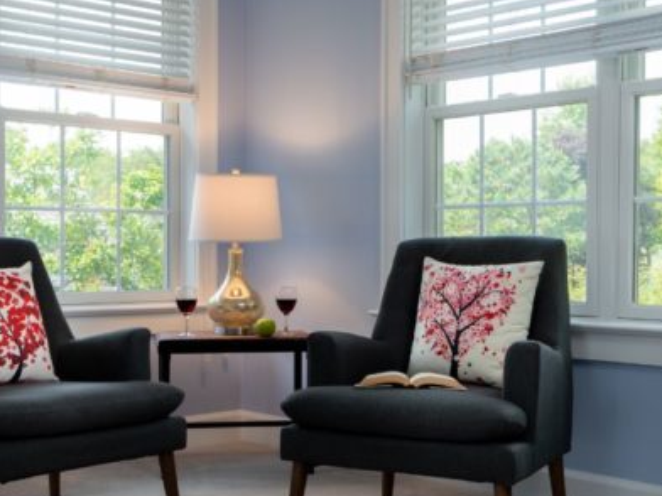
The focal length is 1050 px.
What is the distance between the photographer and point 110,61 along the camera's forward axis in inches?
174

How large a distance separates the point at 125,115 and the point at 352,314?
4.39 ft

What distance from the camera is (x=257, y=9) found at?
4.80 m

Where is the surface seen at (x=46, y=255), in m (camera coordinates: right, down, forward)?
(-1.18, 0.03, 4.30)

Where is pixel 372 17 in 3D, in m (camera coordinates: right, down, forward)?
(0.17, -0.94, 4.26)

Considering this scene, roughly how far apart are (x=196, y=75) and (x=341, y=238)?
3.38 feet

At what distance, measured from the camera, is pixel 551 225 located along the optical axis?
379 centimetres

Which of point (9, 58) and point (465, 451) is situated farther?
point (9, 58)

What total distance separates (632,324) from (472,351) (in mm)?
550

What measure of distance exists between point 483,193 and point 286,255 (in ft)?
3.44

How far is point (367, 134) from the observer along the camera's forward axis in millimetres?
4298

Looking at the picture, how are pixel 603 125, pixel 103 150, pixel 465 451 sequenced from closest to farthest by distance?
pixel 465 451 → pixel 603 125 → pixel 103 150

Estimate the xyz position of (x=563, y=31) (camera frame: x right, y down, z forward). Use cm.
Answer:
(81, -76, 366)

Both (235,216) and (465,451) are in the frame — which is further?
(235,216)

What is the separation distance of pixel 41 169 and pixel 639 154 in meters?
2.35

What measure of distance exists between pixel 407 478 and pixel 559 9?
1832 millimetres

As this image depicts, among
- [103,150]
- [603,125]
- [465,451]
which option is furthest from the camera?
[103,150]

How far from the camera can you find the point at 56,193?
432 cm

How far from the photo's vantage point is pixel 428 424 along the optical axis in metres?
2.90

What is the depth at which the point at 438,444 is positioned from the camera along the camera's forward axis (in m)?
2.90

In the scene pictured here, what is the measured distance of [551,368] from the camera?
3061mm

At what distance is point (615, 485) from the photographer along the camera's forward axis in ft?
11.3

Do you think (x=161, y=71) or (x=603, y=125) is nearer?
(x=603, y=125)
